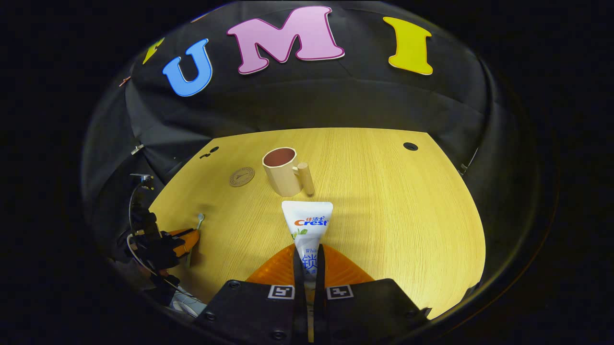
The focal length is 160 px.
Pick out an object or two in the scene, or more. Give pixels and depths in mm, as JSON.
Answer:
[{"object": "toothpaste", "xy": [307, 223], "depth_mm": 137}, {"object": "cup", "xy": [282, 171], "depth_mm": 302}]

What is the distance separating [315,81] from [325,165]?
1.042 ft

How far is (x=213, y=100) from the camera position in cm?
50.3

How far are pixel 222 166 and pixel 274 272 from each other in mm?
538

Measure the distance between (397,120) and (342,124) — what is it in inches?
8.85

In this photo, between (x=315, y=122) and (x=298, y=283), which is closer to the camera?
(x=298, y=283)

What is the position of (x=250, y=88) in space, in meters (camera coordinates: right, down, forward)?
(-0.213, -0.371, 0.455)

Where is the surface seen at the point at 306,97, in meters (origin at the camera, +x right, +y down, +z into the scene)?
(-0.004, -0.315, 0.479)

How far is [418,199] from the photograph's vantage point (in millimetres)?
278

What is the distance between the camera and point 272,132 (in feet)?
2.21

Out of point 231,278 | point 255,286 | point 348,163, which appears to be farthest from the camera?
point 348,163

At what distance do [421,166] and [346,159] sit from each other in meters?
0.23

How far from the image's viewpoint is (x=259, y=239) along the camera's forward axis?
0.896 feet

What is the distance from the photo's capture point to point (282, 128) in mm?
633

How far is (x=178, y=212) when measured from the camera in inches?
14.07

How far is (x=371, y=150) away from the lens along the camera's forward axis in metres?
0.44

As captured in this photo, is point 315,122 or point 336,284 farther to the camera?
point 315,122

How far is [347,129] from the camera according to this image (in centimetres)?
57.9
